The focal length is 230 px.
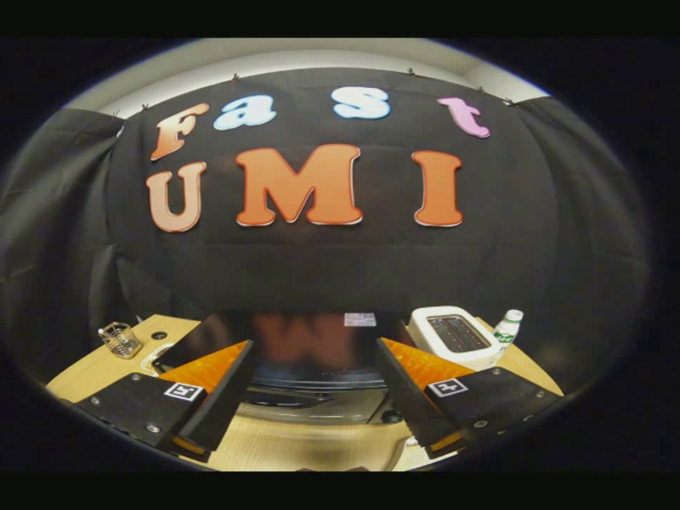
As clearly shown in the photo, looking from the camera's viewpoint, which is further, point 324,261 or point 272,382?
point 324,261

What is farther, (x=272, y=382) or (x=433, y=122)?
(x=433, y=122)

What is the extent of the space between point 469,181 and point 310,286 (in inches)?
23.02

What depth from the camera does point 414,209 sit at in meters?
0.583

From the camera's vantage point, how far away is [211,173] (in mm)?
563

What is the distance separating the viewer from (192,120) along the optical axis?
1.676 ft

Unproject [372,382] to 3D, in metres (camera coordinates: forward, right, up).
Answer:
(0.235, 0.043, -0.173)

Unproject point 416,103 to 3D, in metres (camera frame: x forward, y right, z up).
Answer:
(0.508, 0.237, 0.507)

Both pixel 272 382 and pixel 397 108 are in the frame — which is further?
pixel 397 108

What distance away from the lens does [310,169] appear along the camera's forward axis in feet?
1.827

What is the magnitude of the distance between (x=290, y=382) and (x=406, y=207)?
527 mm

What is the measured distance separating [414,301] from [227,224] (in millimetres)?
603

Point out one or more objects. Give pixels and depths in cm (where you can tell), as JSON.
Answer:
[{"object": "toaster oven", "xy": [309, 368], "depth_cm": 26.4}, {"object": "table", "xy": [89, 372]}]

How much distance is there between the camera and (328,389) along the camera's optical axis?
22.5cm

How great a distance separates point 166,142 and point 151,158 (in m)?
0.094

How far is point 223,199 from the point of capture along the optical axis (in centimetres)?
58.5

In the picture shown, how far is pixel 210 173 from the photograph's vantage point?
564 millimetres

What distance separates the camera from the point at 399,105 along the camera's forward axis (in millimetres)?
512
